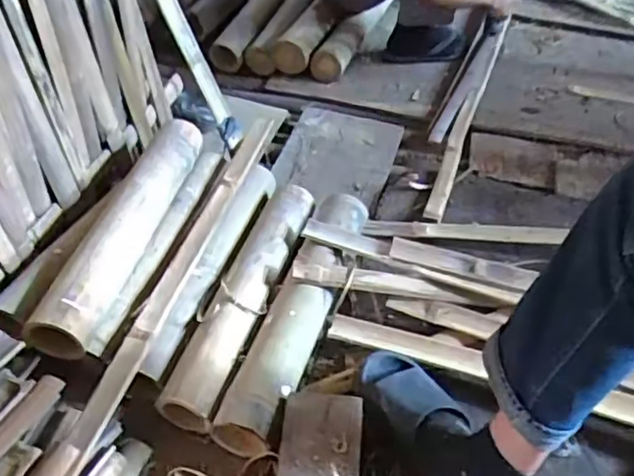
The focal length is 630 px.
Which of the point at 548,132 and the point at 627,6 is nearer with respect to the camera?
the point at 548,132

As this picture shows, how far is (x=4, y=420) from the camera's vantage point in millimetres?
780

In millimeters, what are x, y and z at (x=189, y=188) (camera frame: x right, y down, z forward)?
(-241, -93, 1195)

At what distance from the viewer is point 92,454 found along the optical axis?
836 millimetres

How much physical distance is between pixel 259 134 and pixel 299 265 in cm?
38.4

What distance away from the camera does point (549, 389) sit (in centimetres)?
70.3

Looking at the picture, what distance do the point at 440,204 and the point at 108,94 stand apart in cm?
68.6

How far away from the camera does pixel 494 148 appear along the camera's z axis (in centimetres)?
142.4

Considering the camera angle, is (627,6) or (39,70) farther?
(627,6)

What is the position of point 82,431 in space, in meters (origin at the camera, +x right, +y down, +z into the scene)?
(-0.315, 0.260, 0.850)

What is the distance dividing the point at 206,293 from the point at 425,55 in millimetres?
991

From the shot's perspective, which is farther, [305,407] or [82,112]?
[82,112]

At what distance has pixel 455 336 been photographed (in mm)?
1011

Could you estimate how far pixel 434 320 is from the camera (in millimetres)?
1038

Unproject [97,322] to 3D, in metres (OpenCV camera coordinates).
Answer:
(-0.320, 0.123, 0.922)

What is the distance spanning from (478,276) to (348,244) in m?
0.225

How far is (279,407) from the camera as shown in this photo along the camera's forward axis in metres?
0.891

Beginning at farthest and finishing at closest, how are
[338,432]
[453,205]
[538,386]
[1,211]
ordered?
[453,205] → [1,211] → [338,432] → [538,386]

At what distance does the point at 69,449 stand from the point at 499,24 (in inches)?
56.96

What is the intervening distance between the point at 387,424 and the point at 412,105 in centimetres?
92.3

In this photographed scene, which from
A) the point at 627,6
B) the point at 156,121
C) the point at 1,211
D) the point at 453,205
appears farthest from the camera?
the point at 627,6

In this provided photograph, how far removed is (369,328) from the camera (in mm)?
1026

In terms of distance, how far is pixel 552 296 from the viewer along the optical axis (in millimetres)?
713
